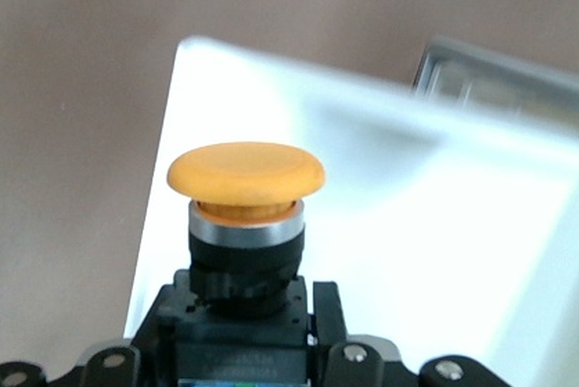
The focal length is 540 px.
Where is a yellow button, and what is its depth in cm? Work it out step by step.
Pixel: (238, 181)
Endpoints: (168, 180), (324, 180)
Span in pixels = 324 - 168 = 156 px
Physical span: about 3.9 cm
Distance = focal length * physical span / span in pixels = 540 * 3.9 / 156 = 13.5 cm
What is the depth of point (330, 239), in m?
0.312
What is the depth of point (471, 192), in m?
0.299
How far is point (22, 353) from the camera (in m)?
0.507
